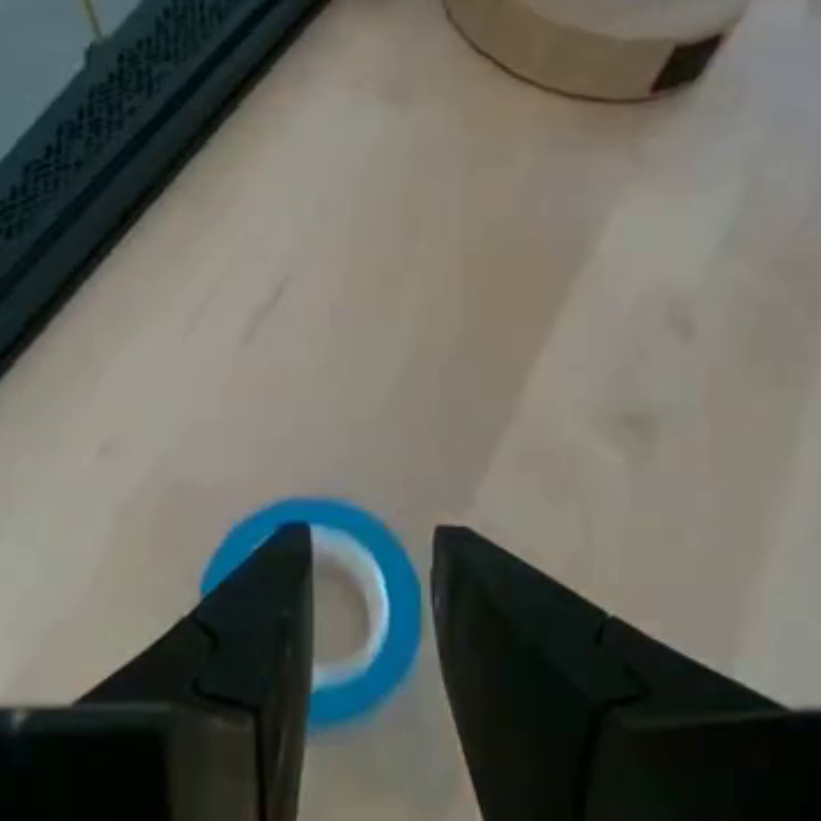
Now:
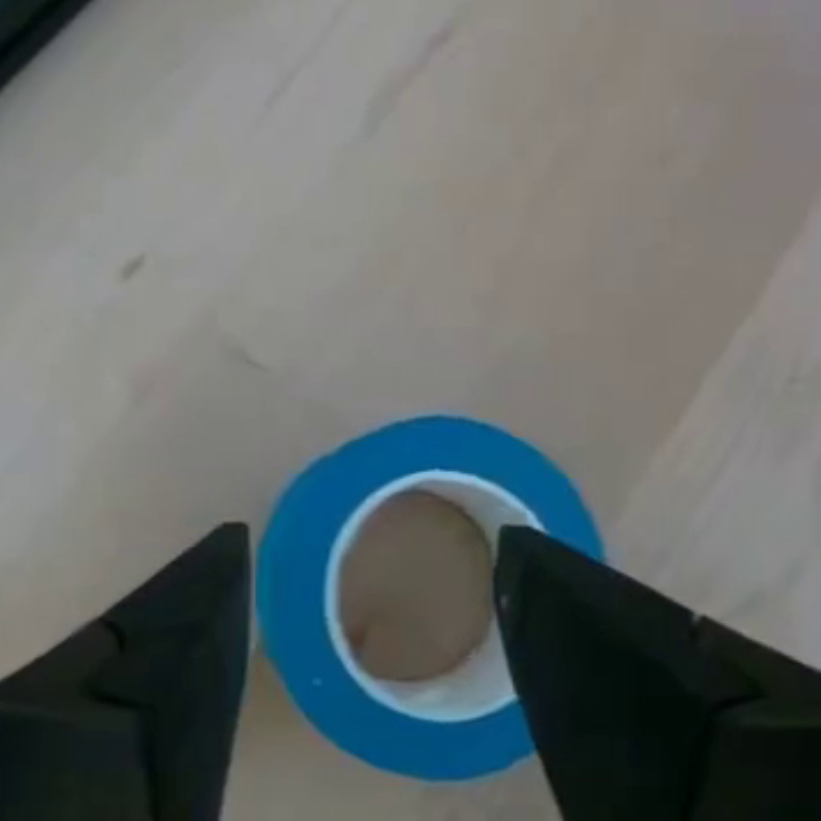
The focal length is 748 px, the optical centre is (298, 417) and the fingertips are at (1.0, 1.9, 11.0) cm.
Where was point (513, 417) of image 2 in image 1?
[361, 495]
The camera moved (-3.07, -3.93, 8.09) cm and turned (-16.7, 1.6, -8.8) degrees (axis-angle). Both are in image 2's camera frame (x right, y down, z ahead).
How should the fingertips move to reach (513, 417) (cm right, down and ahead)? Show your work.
In image 1: (361, 495)
Lens distortion: small
Corrected for the turn = (361, 495) rotated by (16.7, -1.6, 8.8) degrees = (345, 283)
Disparity in x = 345 − 513 = -168 px
Pixels from centre = 345 − 298 = 47 px
Depth = (focal length × move right − pixels from centre × move ahead) ÷ disparity = (748 × (-3.07) − 47 × 8.09) ÷ (-168) = (-2296.36 − 380.23) ÷ (-168) = -2676.59 ÷ (-168) = 15.9 cm
Right of the camera = (x − centre x) × depth ÷ focal length = (513 − 298) × 15.9 ÷ 748 = 4.6 cm
Down from the camera = (y − centre y) × depth ÷ focal length = (417 − 417) × 15.9 ÷ 748 = 0.0 cm
Offset = (right, down, depth) − fingertips = (4.6, 0.0, 15.9) − (1.0, 1.9, 11.0) = (3.6, -1.9, 4.9) cm
Between the fingers? no
